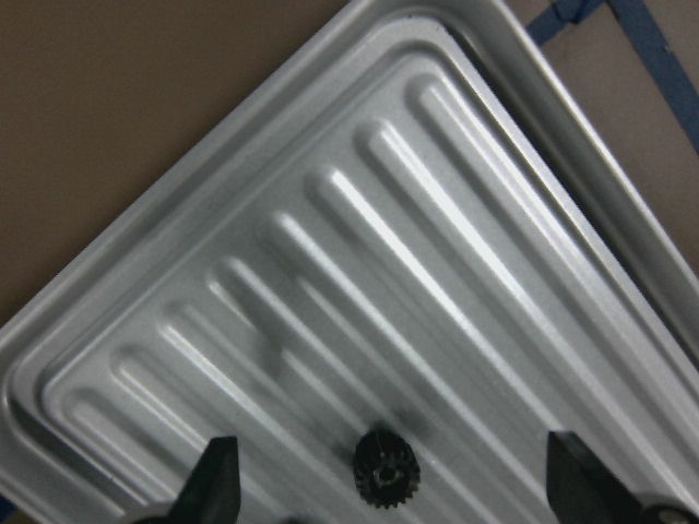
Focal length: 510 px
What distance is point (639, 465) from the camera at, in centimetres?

19.1 centimetres.

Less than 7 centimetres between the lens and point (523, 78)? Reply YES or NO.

NO.

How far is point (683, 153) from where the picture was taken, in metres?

0.168 metres.

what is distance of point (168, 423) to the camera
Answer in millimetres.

163 millimetres.

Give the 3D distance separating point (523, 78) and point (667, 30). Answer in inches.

2.1 inches.

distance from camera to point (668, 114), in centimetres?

16.5 centimetres.

